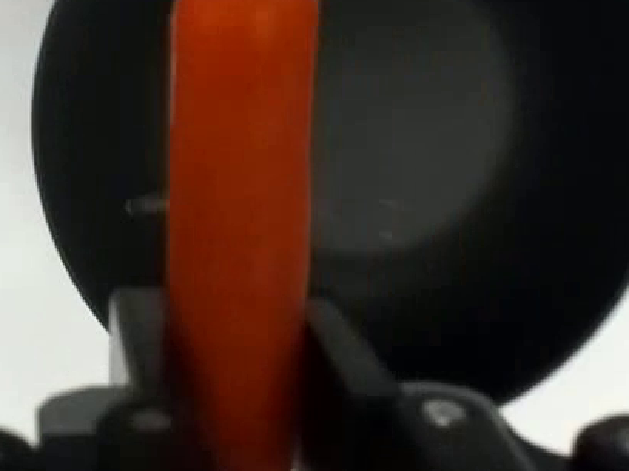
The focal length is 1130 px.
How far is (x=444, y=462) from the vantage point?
11.7 centimetres

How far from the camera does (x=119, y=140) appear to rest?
1.345ft

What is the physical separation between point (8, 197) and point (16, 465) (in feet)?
1.140

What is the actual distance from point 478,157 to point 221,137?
0.267 m

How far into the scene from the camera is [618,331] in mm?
408

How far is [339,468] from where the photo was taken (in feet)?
0.452

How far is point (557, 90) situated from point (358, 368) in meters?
0.258

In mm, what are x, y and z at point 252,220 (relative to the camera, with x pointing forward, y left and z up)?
(144, 8, 2)

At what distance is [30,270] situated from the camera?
44.7 centimetres

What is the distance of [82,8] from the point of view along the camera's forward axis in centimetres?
37.4

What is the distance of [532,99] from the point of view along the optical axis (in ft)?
1.285

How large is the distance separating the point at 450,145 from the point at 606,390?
3.86 inches

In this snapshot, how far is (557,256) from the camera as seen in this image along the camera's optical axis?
376 mm

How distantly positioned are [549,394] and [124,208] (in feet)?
0.531

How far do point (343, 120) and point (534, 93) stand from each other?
62 millimetres

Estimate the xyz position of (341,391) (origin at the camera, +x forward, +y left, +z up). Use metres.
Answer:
(0.139, -0.003, -0.019)

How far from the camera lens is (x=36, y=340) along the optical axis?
45.1cm

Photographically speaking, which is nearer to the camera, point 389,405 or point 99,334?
point 389,405

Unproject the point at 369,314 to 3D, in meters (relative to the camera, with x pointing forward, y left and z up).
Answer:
(0.410, -0.018, -0.028)
